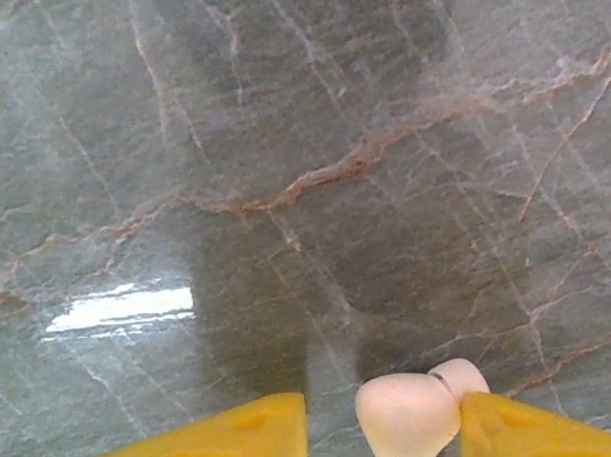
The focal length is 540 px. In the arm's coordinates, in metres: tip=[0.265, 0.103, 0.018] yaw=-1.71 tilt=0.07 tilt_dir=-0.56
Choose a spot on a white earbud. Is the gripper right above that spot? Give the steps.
White earbud: at (406, 411)
Where the gripper would land: (384, 417)
Error right in the picture ≈ 0.003 m
Error up in the picture ≈ 0.005 m
Picture right, in the arm's axes = (cos(yaw), sin(yaw)) = (cos(-1.71), sin(-1.71)) = (-0.139, -0.990)
Picture up, in the arm's axes = (-sin(yaw), cos(yaw)) = (0.990, -0.139)
Move = error right · picture right + error up · picture up = 0.003 · (-0.139, -0.990) + 0.005 · (0.990, -0.139) = (0.005, -0.004) m
Goal = tip + move = (0.265, 0.103) + (0.005, -0.004) = (0.270, 0.099) m
Distance to move = √(0.005² + (-0.004)²) = 0.006 m
Lined up (within 0.02 m)? 0.006 < 0.02, so yes
